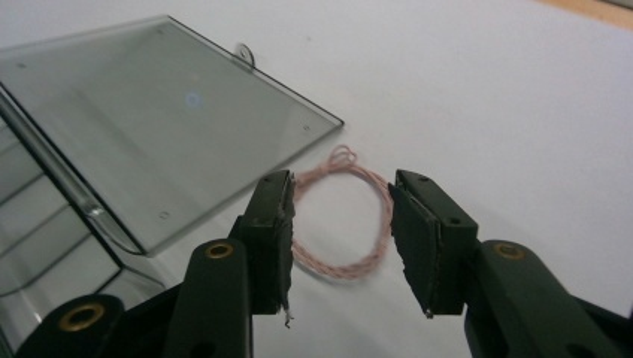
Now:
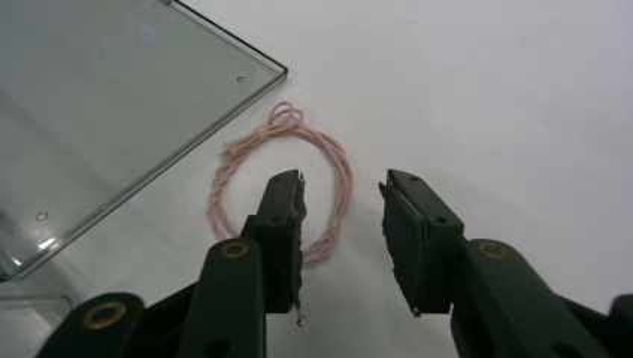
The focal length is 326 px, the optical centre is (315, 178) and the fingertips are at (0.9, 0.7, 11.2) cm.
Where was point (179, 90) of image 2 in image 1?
[256, 134]
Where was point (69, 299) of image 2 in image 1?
[163, 286]
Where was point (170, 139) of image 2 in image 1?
[248, 171]
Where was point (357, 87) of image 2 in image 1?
[400, 138]
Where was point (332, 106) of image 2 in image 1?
[380, 152]
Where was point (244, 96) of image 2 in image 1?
[308, 141]
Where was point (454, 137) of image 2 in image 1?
[482, 179]
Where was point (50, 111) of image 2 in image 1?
[154, 144]
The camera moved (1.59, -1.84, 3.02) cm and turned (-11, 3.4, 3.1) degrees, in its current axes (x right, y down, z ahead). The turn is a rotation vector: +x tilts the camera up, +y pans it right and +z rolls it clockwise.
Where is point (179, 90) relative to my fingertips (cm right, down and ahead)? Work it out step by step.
Same point in image 1: (256, 134)
Lens distortion: small
With the camera's turn undone = (256, 134) rotated by (11, -3.4, -3.1) degrees = (228, 71)
Parallax in x = 228 − 179 = 49 px
Pixels from centre = 228 − 315 = -87 px
Depth = (focal length × move right − pixels from centre × move ahead) ÷ parallax = (326 × 1.59 − (-87) × 3.02) ÷ 49 = (518.34 − (-262.74)) ÷ 49 = 781.08 ÷ 49 = 15.9 cm
Right of the camera = (x − centre x) × depth ÷ focal length = (179 − 315) × 15.9 ÷ 326 = -6.6 cm
Down from the camera = (y − centre y) × depth ÷ focal length = (90 − 178) × 15.9 ÷ 326 = -4.3 cm
Offset = (right, down, depth) − fingertips = (-6.6, -4.3, 15.9) − (0.9, 0.7, 11.2) = (-7.5, -5.0, 4.7) cm
Would closing now pinch that exact spot? no
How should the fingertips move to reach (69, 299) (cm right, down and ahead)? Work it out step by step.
Same point in image 1: (163, 286)
Lens distortion: small
With the camera's turn undone = (163, 286) rotated by (11, -3.4, -3.1) degrees = (151, 230)
Parallax in x = 151 − 69 = 82 px
Pixels from centre = 151 − 315 = -164 px
Depth = (focal length × move right − pixels from centre × move ahead) ÷ parallax = (326 × 1.59 − (-164) × 3.02) ÷ 82 = (518.34 − (-495.28)) ÷ 82 = 1013.62 ÷ 82 = 12.4 cm
Right of the camera = (x − centre x) × depth ÷ focal length = (69 − 315) × 12.4 ÷ 326 = -9.4 cm
Down from the camera = (y − centre y) × depth ÷ focal length = (299 − 178) × 12.4 ÷ 326 = 4.6 cm
Offset = (right, down, depth) − fingertips = (-9.4, 4.6, 12.4) − (0.9, 0.7, 11.2) = (-10.3, 3.9, 1.2) cm
Would closing now pinch that exact spot? no
